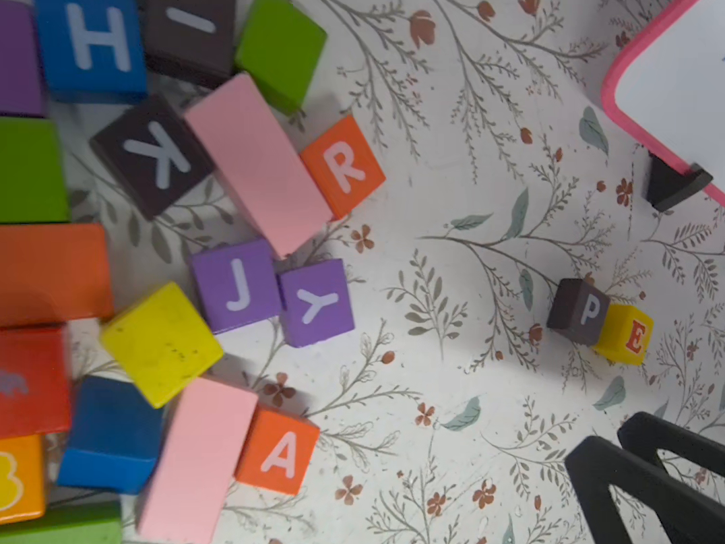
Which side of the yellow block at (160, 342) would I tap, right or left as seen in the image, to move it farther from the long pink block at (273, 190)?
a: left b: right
b
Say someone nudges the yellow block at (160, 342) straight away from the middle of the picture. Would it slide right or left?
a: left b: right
a
